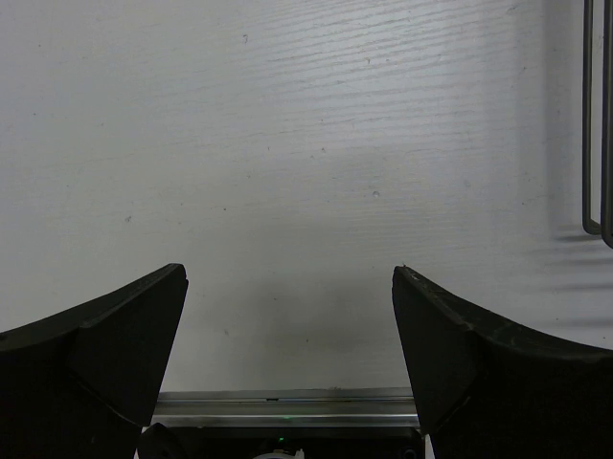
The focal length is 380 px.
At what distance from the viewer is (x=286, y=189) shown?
0.239 metres

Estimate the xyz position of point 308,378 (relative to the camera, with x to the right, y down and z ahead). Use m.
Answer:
(0.007, 0.101, 0.262)

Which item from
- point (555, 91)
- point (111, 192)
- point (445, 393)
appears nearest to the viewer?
point (445, 393)

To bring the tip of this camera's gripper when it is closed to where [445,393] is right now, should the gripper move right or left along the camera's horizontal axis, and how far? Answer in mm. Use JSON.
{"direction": "right", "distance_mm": 42}

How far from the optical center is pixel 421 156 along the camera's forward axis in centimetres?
22.3

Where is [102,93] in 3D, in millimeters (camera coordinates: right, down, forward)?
(-131, -93, 247)

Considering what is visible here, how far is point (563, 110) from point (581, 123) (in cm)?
1.2

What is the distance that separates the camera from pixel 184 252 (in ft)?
0.848

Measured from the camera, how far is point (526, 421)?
61 mm

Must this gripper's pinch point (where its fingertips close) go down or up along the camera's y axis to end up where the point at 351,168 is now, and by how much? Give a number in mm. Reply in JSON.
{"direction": "up", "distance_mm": 56}

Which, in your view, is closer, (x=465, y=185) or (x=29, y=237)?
(x=465, y=185)

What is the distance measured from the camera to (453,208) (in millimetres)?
226

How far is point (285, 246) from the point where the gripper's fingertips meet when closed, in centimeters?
9.7

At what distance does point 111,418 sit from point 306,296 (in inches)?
6.46

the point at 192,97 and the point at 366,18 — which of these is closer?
the point at 366,18

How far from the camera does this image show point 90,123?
0.252m

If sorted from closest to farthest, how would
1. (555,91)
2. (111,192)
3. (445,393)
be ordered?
(445,393) < (555,91) < (111,192)

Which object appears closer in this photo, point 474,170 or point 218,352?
point 474,170

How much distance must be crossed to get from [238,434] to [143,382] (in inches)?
7.56

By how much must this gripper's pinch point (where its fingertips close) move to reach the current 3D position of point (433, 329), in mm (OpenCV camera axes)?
(42, 9, -48)

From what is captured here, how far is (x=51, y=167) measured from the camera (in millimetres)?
263

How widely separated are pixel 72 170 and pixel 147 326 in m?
0.197

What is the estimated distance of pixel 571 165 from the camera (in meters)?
0.211

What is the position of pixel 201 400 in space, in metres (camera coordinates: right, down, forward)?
(-0.073, 0.125, 0.280)

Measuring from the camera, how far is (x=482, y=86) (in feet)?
0.691

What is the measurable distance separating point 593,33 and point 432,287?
18.8cm

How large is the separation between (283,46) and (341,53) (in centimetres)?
3.5
